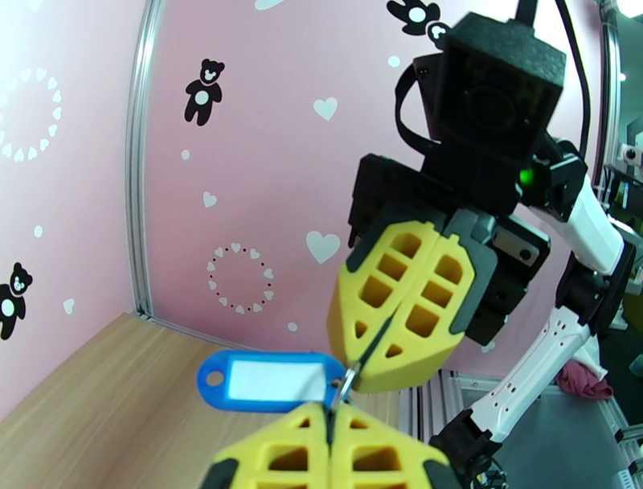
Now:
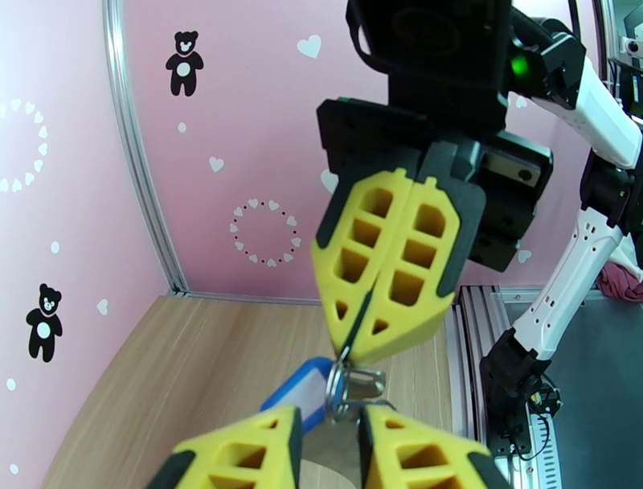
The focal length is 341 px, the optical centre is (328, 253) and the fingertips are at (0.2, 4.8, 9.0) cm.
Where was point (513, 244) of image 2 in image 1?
[502, 318]
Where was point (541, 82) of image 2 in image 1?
[542, 193]
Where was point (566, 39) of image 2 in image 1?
[573, 160]
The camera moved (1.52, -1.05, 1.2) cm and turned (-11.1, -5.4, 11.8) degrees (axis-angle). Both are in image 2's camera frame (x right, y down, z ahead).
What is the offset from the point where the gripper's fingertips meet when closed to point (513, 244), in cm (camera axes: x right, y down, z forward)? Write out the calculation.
Same point in image 1: (502, 318)
Lens distortion: too large to triangulate
Depth by eye ≈ 14.2 cm
Right of the camera ≈ 8.7 cm
Down from the camera ≈ -0.4 cm
From the fingertips = (right, down, depth) − fingertips = (8.7, -0.4, 14.2) − (0.2, 4.8, 9.0) = (8.5, -5.2, 5.2) cm
Between the fingers? no
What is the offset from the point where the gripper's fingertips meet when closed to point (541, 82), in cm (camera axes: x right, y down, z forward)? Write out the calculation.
Same point in image 1: (542, 193)
Lens distortion: too large to triangulate
Depth by eye ≈ 15.7 cm
Right of the camera ≈ 13.4 cm
Down from the camera ≈ -10.7 cm
From the fingertips = (right, down, depth) − fingertips = (13.4, -10.7, 15.7) − (0.2, 4.8, 9.0) = (13.2, -15.5, 6.7) cm
Between the fingers? no
